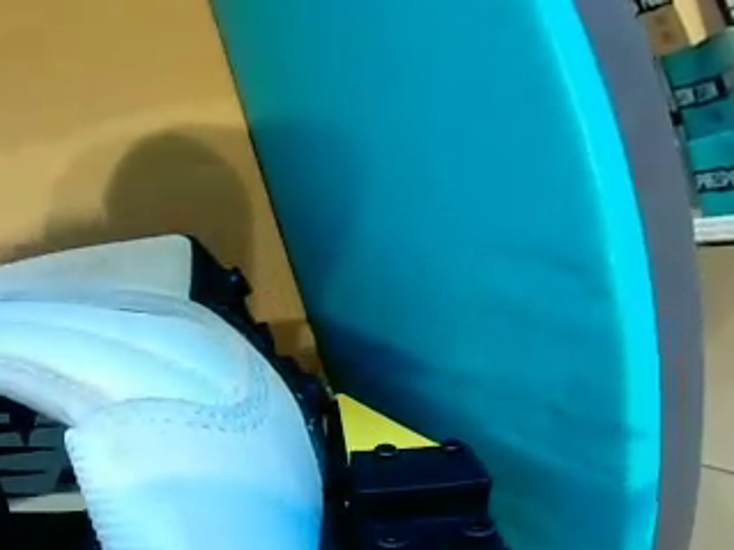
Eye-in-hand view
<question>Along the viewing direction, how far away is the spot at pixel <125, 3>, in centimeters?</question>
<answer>14.4cm from the camera.</answer>
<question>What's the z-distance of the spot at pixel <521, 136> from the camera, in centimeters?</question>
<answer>Estimated at 6.6cm.</answer>
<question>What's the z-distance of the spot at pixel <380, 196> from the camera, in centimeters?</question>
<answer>About 10.8cm.</answer>
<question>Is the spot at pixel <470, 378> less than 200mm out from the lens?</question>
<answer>Yep.</answer>
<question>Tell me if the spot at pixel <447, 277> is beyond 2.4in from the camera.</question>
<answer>Yep.</answer>
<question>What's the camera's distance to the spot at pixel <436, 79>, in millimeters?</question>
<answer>It's about 77mm away.</answer>
